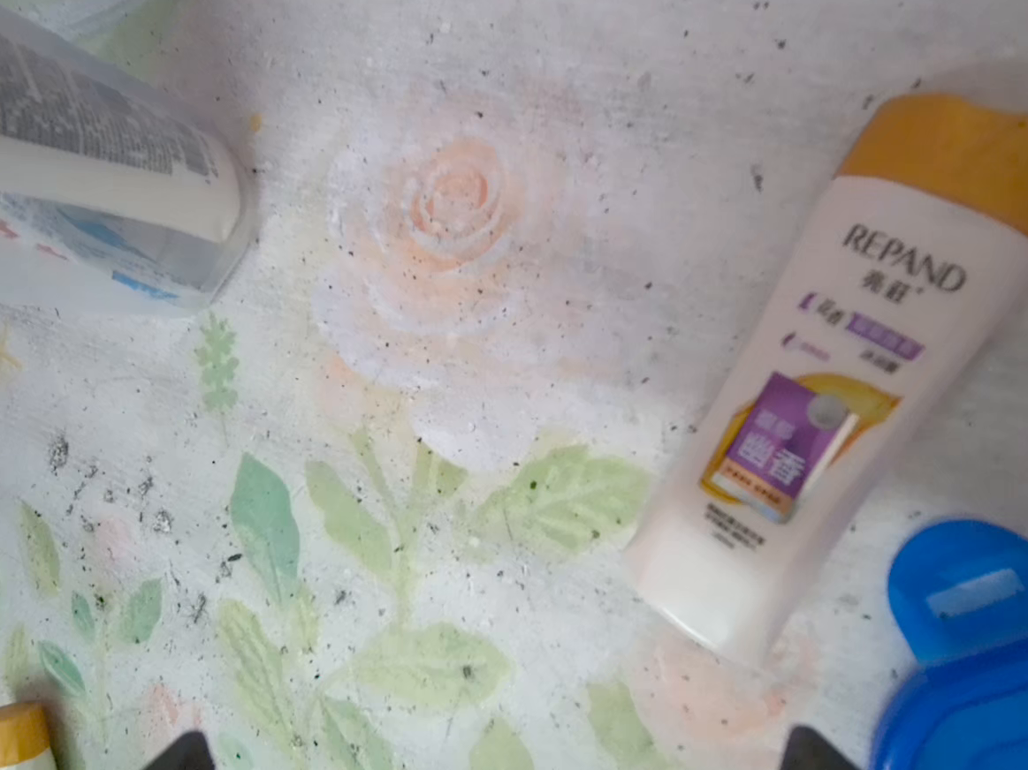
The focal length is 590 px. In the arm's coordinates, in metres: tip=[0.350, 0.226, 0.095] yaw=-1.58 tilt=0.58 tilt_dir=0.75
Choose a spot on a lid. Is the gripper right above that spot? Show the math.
Lid: at (995, 162)
Where the gripper would land: (616, 589)
Offset right in the picture ≈ 0.076 m
Offset up in the picture ≈ 0.097 m
Picture right, in the arm's axes = (cos(yaw), sin(yaw)) = (cos(-1.58), sin(-1.58)) = (-0.009, -1.000)
Picture up, in the arm's axes = (-sin(yaw), cos(yaw)) = (1.000, -0.009)
Move = offset right * picture right + offset up * picture up = 0.076 * (-0.009, -1.000) + 0.097 * (1.000, -0.009) = (0.096, -0.077) m
Goal = tip + move = (0.350, 0.226) + (0.096, -0.077) = (0.446, 0.149) m
Distance to move = sqrt(0.096^2 + (-0.077)^2) = 0.123 m
Lined up (within 0.02 m)? 0.123 >= 0.02, so no
